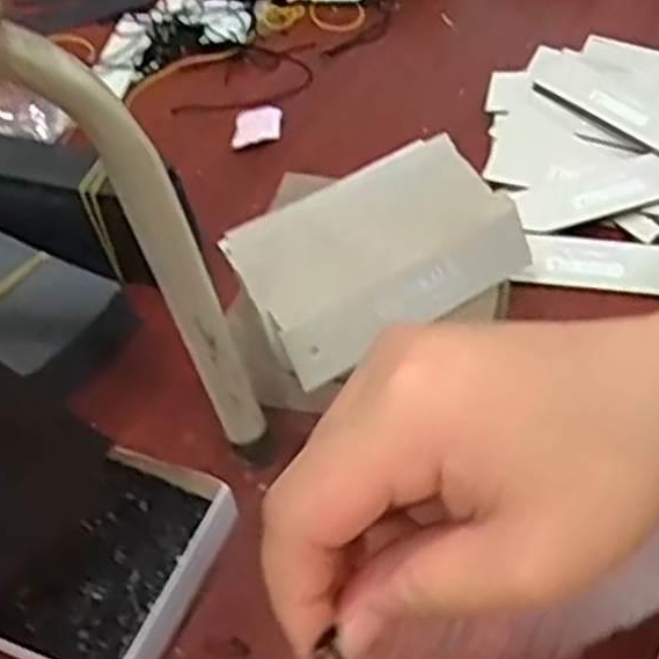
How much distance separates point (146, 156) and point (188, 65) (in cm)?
40.7

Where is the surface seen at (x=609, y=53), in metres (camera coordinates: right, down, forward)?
(0.193, -0.190, 0.603)

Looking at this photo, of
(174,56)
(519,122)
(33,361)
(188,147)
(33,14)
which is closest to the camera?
(33,361)

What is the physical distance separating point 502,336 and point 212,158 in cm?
43.4

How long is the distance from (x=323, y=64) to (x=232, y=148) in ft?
0.388

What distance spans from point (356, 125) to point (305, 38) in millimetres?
106

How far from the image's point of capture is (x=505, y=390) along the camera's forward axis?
0.674ft

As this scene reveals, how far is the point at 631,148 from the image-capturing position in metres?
0.540

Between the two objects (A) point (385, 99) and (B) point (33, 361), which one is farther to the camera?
(A) point (385, 99)

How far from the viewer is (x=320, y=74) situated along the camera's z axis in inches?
26.73

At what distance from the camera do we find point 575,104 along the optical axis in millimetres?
563

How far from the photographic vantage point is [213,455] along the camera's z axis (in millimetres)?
470

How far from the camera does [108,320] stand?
20.62 inches

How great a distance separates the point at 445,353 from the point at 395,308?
0.203 metres

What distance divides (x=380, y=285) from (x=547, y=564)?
0.731 feet

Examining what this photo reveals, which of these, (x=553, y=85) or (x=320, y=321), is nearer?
(x=320, y=321)

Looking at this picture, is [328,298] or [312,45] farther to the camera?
[312,45]

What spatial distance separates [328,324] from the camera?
411 millimetres

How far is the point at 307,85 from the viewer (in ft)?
2.182

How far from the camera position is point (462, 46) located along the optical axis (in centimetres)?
67.7

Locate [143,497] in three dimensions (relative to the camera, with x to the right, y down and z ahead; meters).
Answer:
(-0.089, 0.080, 0.454)

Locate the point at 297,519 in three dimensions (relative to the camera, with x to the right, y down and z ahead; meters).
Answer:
(-0.007, 0.043, 0.210)

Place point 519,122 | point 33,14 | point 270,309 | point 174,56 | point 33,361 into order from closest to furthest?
point 270,309 < point 33,361 < point 519,122 < point 174,56 < point 33,14
